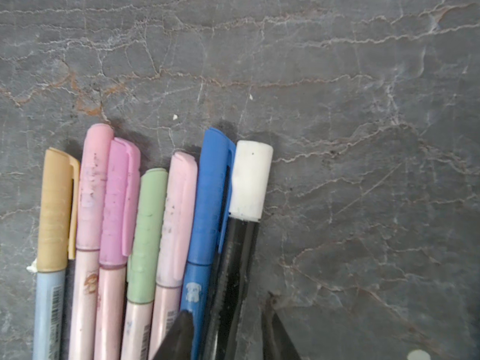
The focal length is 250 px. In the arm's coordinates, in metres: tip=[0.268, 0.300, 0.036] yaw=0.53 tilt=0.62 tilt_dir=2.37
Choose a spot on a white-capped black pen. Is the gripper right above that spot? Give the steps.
White-capped black pen: pixel (235, 255)
Where the gripper would land: (228, 315)
Gap right in the picture ≈ 0.003 m
Gap up in the picture ≈ 0.024 m
Picture right, in the arm's axes = (cos(yaw), sin(yaw)) = (cos(0.53), sin(0.53)) = (0.863, 0.506)
Picture up, in the arm's axes = (-sin(yaw), cos(yaw)) = (-0.506, 0.863)
Move = gap right × picture right + gap up × picture up = 0.003 × (0.863, 0.506) + 0.024 × (-0.506, 0.863) = (-0.010, 0.022) m
Target = tip + move = (0.268, 0.300) + (-0.010, 0.022) = (0.258, 0.322) m
Distance to move = √((-0.010)² + 0.022²) = 0.024 m
Lined up (within 0.02 m)? 0.024 ≥ 0.02, so no
